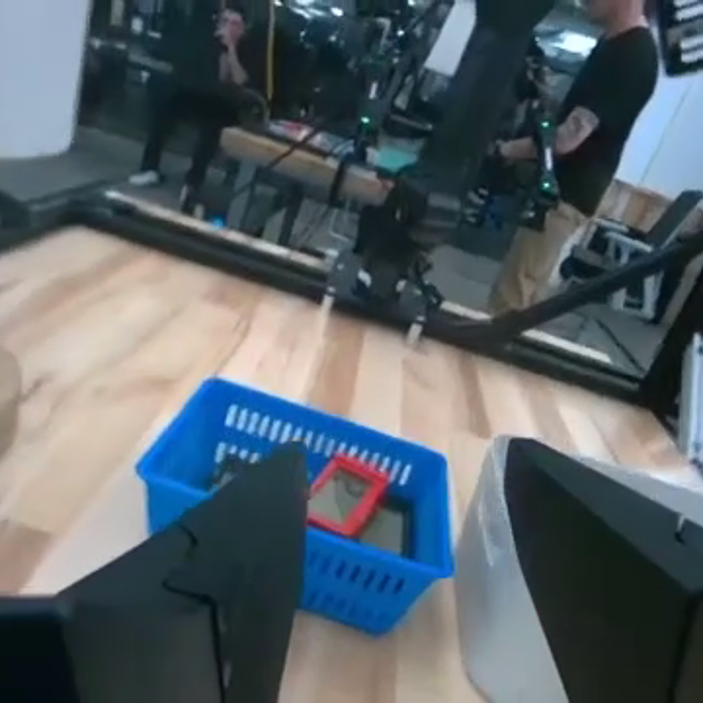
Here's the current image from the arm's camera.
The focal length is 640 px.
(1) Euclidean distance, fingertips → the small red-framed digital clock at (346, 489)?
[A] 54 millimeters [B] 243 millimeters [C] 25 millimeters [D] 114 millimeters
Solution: B
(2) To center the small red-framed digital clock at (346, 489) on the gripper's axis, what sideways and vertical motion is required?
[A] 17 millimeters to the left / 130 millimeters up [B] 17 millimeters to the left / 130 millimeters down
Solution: B
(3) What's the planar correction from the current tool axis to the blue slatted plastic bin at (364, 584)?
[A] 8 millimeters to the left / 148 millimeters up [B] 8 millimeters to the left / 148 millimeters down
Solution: B
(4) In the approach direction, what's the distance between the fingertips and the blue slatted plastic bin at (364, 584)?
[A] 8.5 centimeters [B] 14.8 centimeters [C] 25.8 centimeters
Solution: B
